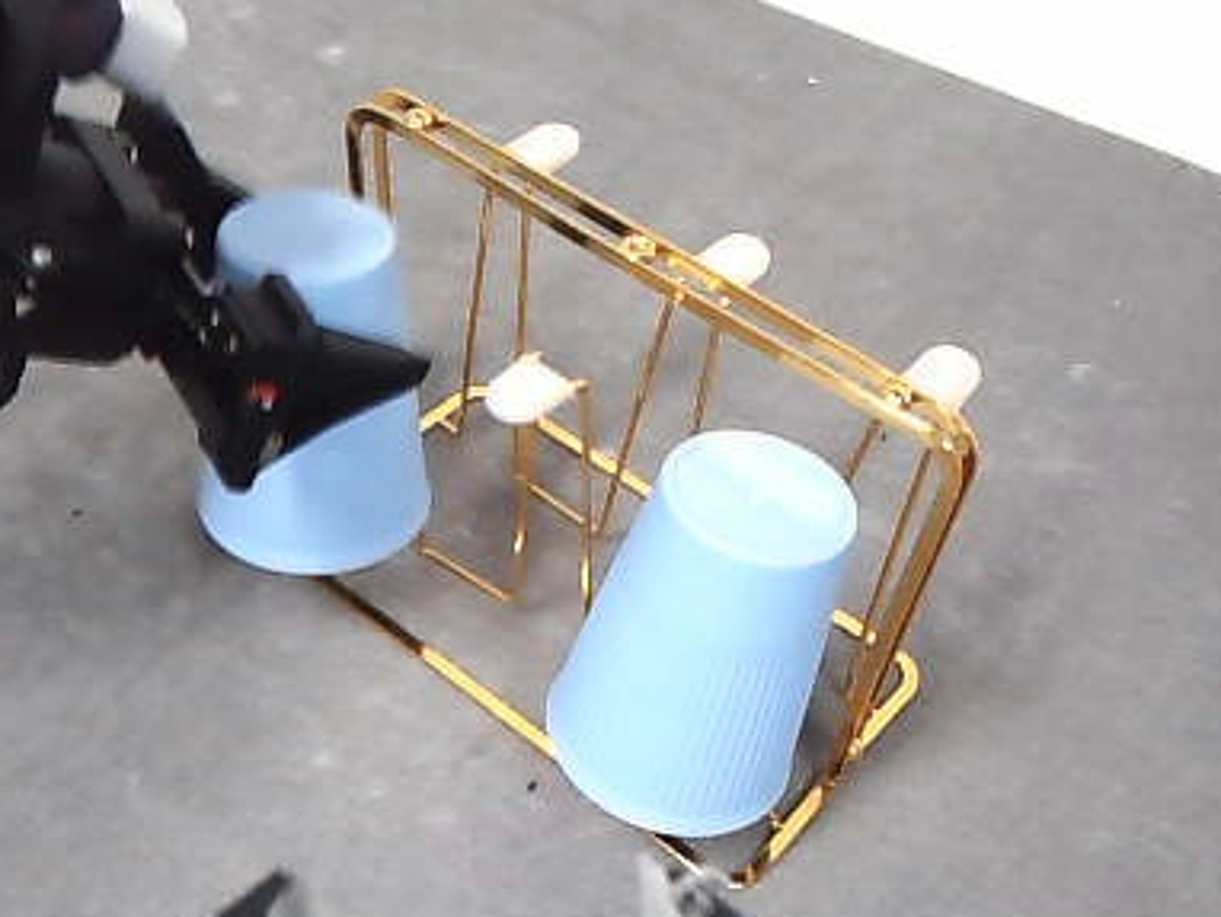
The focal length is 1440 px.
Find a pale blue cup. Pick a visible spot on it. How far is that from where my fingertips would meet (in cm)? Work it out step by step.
Where the fingertips would meet: at (500, 905), depth ≈ 13.4 cm
Pale blue cup: at (679, 698), depth ≈ 41.4 cm
Ahead = object depth - fingertip depth = 41.4 - 13.4 = 28.0 cm
Right of the fingertips ≈ 5.1 cm
Down from the fingertips ≈ -0.6 cm
Straight-line distance = √(ahead² + right² + down²) = √(28.0² + 5.1² + (-0.6)²) = 28.5 cm
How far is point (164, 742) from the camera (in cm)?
50.6
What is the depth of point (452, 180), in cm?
71.5
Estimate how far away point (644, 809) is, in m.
0.444
